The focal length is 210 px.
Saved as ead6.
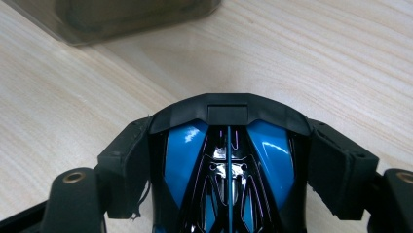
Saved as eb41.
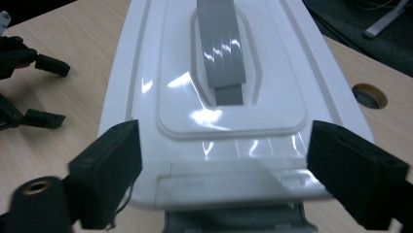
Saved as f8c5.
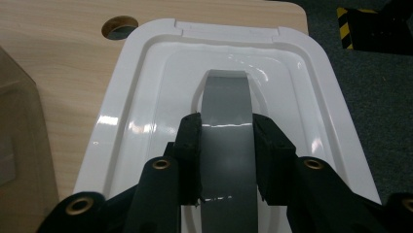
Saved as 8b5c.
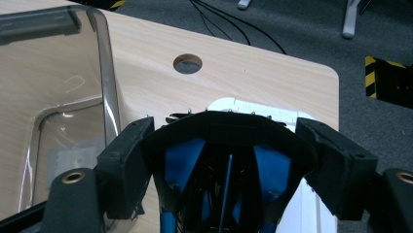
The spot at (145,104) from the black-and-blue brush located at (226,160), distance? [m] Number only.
0.255
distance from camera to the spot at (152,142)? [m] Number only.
0.076
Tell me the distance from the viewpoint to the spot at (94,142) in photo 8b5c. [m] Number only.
0.279
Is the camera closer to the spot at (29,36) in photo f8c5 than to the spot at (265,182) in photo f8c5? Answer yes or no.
no
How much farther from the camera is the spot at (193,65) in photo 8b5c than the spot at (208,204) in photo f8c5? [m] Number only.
0.292
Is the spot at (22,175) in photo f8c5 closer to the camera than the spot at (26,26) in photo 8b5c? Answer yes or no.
yes
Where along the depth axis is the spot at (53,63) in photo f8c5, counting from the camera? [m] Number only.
0.256
